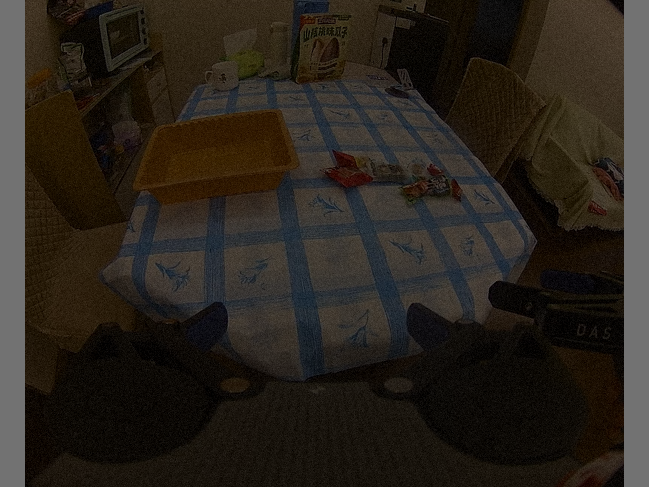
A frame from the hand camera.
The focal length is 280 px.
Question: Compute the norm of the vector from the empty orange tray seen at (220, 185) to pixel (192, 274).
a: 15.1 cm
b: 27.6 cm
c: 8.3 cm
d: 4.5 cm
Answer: a: 15.1 cm

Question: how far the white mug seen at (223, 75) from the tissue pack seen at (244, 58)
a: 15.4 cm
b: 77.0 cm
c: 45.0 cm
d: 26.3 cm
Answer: a: 15.4 cm

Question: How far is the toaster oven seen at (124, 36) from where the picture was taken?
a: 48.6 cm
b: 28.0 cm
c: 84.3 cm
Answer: c: 84.3 cm

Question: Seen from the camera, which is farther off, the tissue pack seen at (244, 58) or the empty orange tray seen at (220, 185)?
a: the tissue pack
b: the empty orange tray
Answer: a: the tissue pack

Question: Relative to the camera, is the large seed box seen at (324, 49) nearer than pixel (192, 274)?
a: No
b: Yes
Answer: a: No

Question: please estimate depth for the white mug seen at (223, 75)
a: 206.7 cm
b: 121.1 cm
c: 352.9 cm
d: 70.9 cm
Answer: d: 70.9 cm

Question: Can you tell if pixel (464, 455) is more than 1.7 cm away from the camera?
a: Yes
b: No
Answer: a: Yes

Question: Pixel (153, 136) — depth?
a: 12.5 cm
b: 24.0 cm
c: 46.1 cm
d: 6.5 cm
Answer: c: 46.1 cm

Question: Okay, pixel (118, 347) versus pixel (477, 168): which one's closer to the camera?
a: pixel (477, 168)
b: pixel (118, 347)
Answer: b: pixel (118, 347)

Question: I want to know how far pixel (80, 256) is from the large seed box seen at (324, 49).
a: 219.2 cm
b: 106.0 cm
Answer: b: 106.0 cm

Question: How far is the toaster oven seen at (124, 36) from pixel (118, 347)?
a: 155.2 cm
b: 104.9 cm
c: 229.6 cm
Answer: a: 155.2 cm

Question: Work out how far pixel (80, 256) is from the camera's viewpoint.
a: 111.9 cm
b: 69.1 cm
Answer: b: 69.1 cm

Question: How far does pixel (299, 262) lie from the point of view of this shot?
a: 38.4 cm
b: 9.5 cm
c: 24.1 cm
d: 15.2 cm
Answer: a: 38.4 cm

